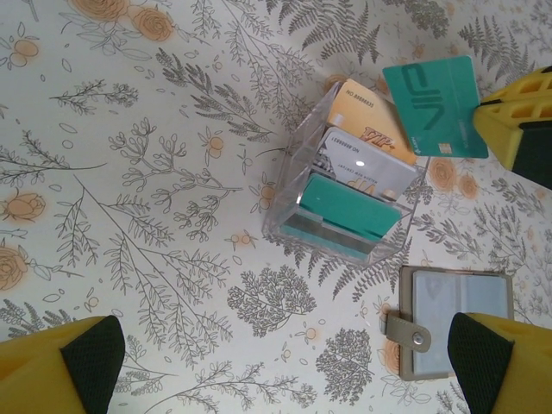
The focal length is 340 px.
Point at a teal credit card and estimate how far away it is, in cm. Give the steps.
Position in the image: (434, 94)
Opposite edges: (400, 118), (477, 105)
Apparent size = √((477 − 400)² + (118 − 105)²) = 78 px
Actual size ≈ 5.1 cm
Depth = focal length × actual size / apparent size = 340 × 5.1 / 78 = 22.2 cm
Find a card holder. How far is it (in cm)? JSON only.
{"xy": [417, 336], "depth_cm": 29.3}
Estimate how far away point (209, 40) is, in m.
0.278
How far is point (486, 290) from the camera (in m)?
0.359
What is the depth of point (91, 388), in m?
0.080
